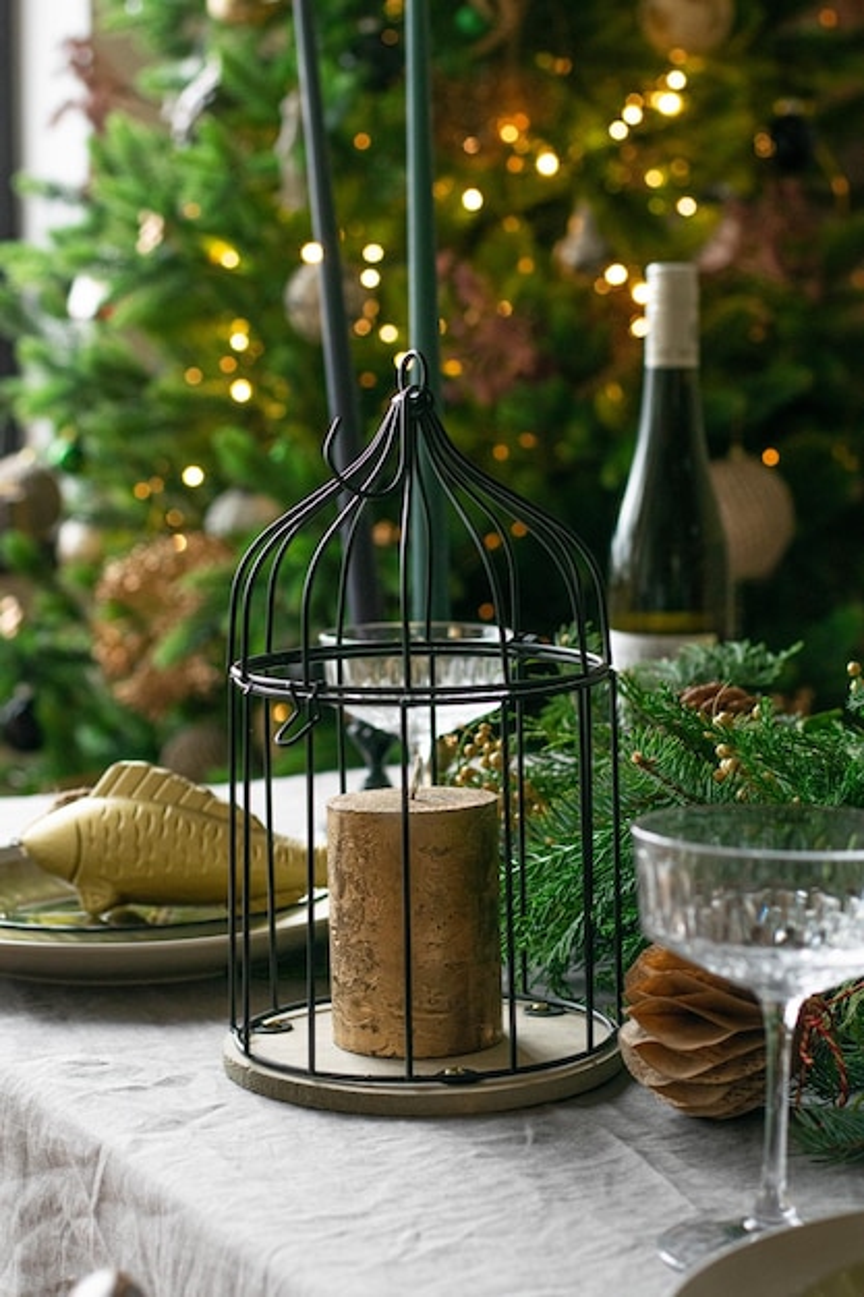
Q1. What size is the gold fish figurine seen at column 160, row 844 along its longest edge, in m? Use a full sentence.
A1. The true length of the gold fish figurine seen at column 160, row 844, not its pixel size, is 0.14 m.

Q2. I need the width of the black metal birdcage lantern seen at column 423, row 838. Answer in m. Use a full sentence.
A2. In reality, the black metal birdcage lantern seen at column 423, row 838 is 0.15 m wide.

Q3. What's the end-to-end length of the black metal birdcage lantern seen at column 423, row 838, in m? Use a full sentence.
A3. The longest visible dimension of the black metal birdcage lantern seen at column 423, row 838 is 0.31 m.

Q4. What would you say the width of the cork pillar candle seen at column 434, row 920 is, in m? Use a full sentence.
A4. The breadth of the cork pillar candle seen at column 434, row 920 is about 0.07 m.

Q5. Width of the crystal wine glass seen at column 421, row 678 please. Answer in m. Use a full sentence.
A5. Edge to edge, the crystal wine glass seen at column 421, row 678 spans 0.08 m.

